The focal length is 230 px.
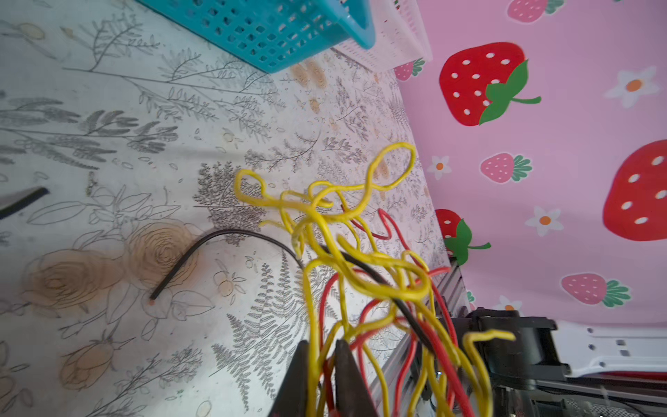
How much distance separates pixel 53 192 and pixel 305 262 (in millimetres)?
169

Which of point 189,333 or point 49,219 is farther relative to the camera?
point 189,333

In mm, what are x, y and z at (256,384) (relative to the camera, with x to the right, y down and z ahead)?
(-48, 111, 167)

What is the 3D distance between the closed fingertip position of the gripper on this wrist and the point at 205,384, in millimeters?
99

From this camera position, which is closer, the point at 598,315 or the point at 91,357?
the point at 91,357

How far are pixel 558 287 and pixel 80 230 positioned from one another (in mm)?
781

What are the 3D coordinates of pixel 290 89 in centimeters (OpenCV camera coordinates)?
(-3.9, -14.1, 27.1)

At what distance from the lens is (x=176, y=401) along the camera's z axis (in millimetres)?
132

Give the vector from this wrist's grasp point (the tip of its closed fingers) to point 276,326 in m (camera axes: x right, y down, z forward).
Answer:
(-0.038, 0.030, 0.095)

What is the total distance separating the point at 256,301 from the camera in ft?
0.595

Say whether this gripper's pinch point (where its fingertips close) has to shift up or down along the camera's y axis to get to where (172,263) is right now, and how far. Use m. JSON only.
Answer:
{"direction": "up", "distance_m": 0.025}

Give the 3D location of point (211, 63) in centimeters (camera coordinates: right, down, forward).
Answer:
(-9.6, -12.5, 19.9)

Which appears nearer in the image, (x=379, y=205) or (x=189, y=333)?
(x=189, y=333)

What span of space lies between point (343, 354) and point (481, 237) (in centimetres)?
66.0

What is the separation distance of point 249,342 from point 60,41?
20.4 centimetres

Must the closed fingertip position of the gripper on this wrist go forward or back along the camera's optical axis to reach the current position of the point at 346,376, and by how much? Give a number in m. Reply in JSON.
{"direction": "back", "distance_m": 0.023}

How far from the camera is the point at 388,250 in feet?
1.188

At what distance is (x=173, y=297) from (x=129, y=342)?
2.7cm

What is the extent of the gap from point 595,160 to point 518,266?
0.815 ft

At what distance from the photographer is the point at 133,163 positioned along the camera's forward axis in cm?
14.2

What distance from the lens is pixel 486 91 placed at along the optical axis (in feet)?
1.823

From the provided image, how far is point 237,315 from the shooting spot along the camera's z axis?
0.168 metres

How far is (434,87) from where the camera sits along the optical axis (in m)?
0.623

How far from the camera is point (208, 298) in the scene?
15.6cm

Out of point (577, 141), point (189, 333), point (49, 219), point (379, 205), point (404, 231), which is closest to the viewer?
point (49, 219)

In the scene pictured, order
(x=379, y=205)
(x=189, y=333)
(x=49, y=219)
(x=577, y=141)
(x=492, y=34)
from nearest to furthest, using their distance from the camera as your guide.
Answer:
1. (x=49, y=219)
2. (x=189, y=333)
3. (x=379, y=205)
4. (x=577, y=141)
5. (x=492, y=34)

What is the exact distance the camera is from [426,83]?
24.96 inches
